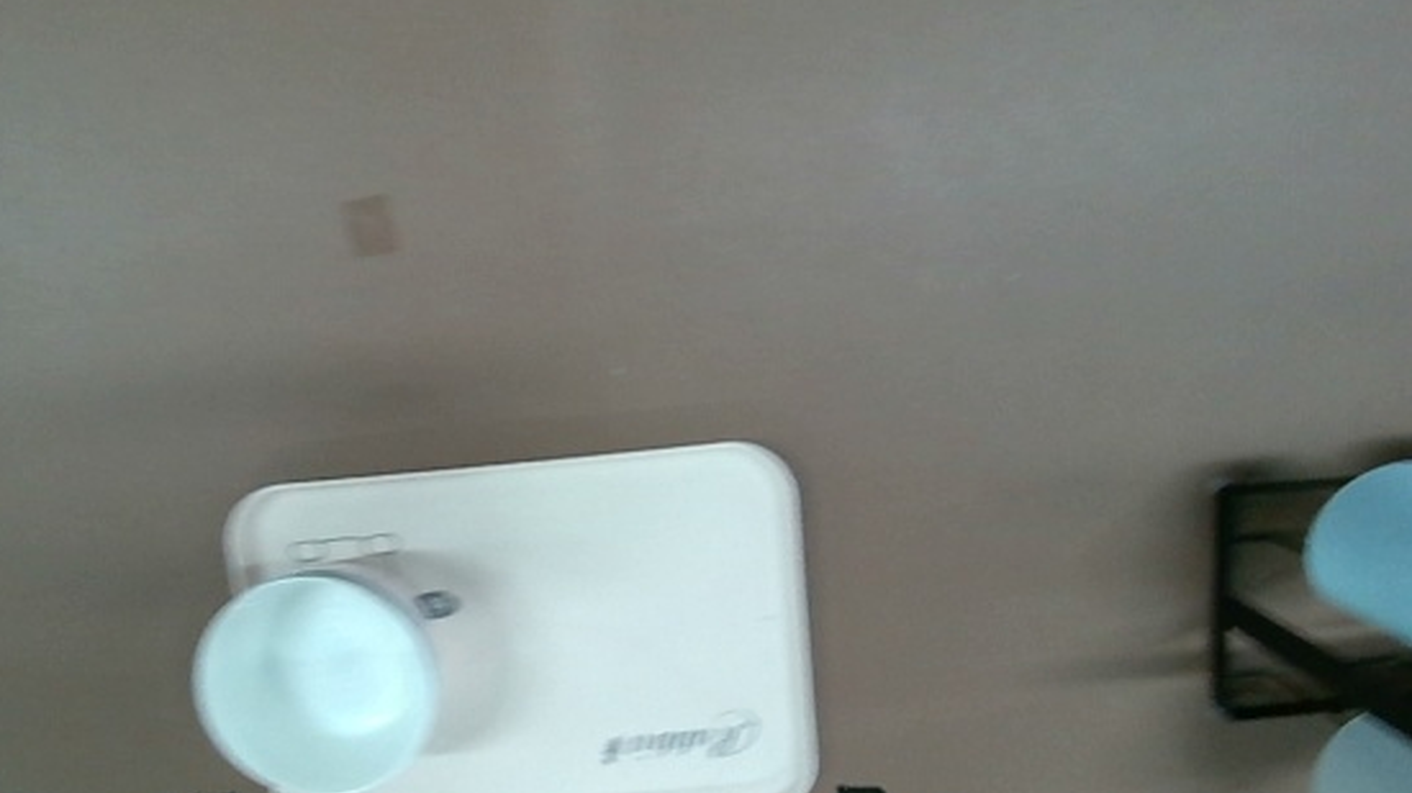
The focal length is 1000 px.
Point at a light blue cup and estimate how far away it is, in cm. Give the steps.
Location: (1364, 535)
Opposite edges: (1361, 476), (1361, 619)
Size in the image = 619 - 476 = 143 px
Real size ≈ 6.5 cm
Distance from the camera = focal length * real size / size in the image = 1000 * 6.5 / 143 = 45.5 cm
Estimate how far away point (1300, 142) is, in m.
0.492
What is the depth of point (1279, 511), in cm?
52.0
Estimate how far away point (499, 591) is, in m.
0.548
